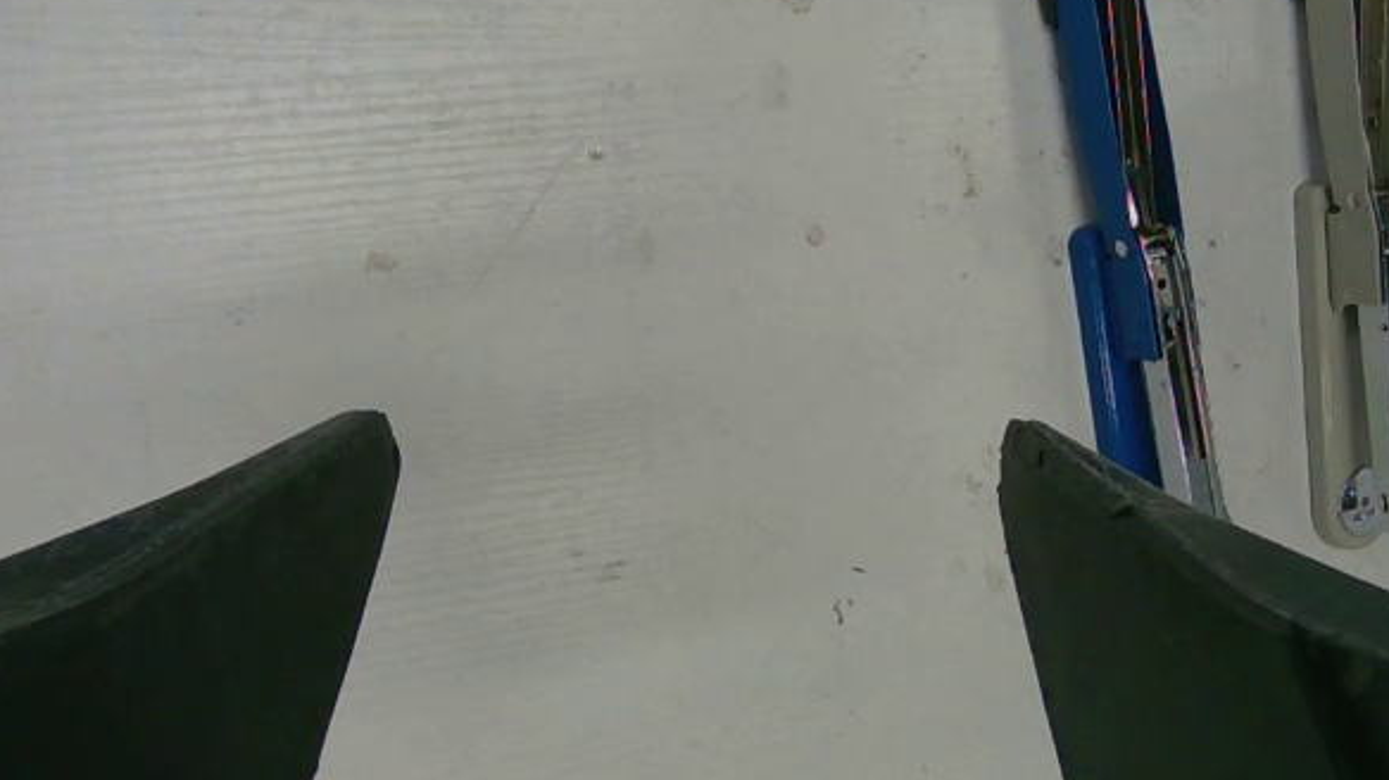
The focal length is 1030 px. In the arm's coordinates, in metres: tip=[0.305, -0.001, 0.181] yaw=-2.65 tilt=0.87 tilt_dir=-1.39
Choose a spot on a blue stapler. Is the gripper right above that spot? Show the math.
Blue stapler: pixel (1130, 269)
Where the gripper would land: (525, 333)
Offset right in the image ≈ 0.205 m
Offset up in the image ≈ 0.020 m
Image right, in the arm's axes = (cos(yaw), sin(yaw)) = (cos(-2.65), sin(-2.65)) = (-0.882, -0.472)
Image up, in the arm's axes = (-sin(yaw), cos(yaw)) = (0.472, -0.882)
Move = offset right × image right + offset up × image up = 0.205 × (-0.882, -0.472) + 0.020 × (0.472, -0.882) = (-0.171, -0.114) m
Target = tip + move = (0.305, -0.001) + (-0.171, -0.114) = (0.134, -0.115) m
Distance to move = √((-0.171)² + (-0.114)²) = 0.206 m
Lined up (within 0.02 m)? 0.206 ≥ 0.02, so no
